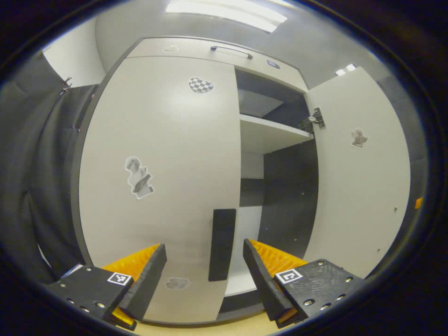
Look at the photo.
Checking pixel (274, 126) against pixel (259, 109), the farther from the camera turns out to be pixel (259, 109).
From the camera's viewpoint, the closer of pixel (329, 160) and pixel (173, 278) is pixel (173, 278).
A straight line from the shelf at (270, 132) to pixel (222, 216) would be 26.9 centimetres long.
